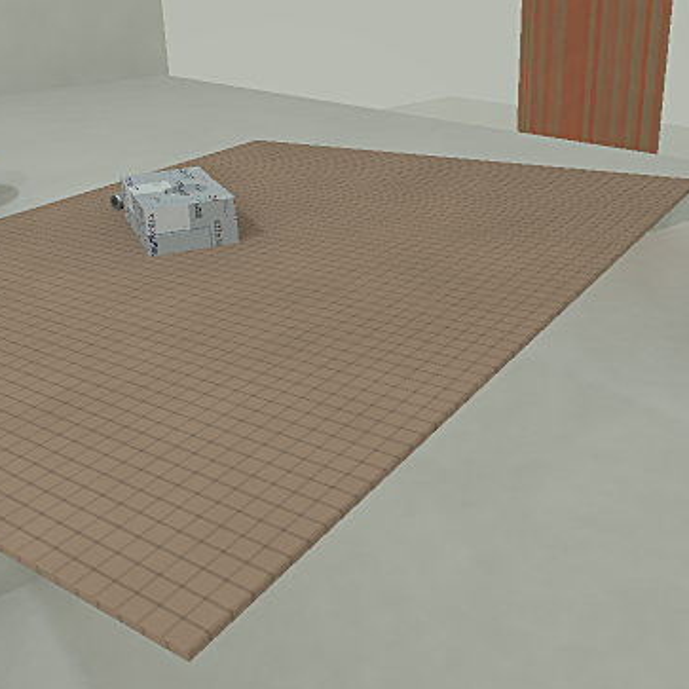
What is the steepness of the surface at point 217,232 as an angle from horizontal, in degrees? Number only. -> 90
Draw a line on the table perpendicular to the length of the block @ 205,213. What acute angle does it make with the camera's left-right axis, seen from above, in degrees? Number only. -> 22
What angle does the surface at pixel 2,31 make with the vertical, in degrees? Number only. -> 0
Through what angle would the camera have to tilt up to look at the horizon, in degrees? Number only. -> 25
